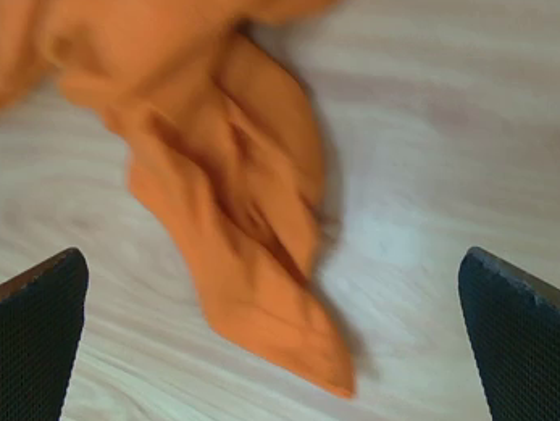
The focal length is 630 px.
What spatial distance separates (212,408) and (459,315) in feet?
0.422

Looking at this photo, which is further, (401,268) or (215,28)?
(401,268)

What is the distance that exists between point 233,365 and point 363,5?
0.177 metres

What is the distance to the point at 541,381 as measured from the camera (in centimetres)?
10.8

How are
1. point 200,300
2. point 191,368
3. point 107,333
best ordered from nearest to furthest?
point 200,300
point 191,368
point 107,333

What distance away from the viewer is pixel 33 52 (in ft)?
1.007

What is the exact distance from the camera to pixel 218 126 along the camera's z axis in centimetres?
27.4

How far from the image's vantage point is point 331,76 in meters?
0.278

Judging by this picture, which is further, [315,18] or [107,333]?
[107,333]

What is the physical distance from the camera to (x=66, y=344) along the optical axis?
0.449ft

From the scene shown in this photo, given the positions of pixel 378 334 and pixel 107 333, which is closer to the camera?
pixel 378 334

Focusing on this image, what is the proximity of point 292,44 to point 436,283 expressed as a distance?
12.4cm

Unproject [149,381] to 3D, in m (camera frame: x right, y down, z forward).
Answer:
(-0.067, 0.087, 0.322)

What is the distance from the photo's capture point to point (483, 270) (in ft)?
0.452

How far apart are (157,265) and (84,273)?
168 mm

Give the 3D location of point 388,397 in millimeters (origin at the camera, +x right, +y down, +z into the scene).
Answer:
(46, 80, 271)

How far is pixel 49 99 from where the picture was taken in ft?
1.140

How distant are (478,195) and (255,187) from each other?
0.094 m

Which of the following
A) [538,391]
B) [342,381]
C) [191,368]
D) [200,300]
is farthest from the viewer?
[191,368]

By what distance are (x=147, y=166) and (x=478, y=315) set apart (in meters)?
0.169

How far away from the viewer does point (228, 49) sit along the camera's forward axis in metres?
0.275

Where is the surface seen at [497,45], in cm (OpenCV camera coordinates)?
(8.8, -6.7, 24.9)

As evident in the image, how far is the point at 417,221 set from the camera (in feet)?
0.867
